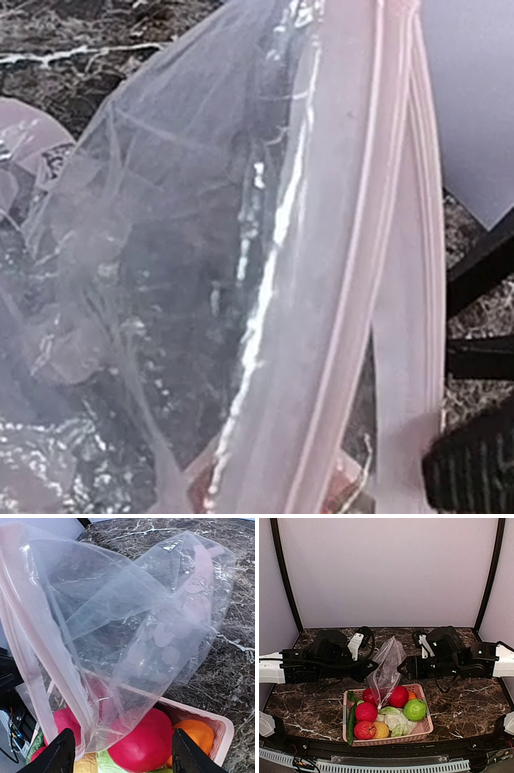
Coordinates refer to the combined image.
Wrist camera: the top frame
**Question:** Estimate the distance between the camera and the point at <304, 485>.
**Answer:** 8.6 cm

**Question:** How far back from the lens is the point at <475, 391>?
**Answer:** 48.4 cm

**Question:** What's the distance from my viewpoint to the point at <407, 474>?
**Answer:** 12.8 cm

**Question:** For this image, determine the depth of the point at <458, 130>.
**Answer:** 68.8 cm

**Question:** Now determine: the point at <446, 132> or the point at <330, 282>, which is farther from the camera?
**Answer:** the point at <446, 132>

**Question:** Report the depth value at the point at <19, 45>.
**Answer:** 52.6 cm

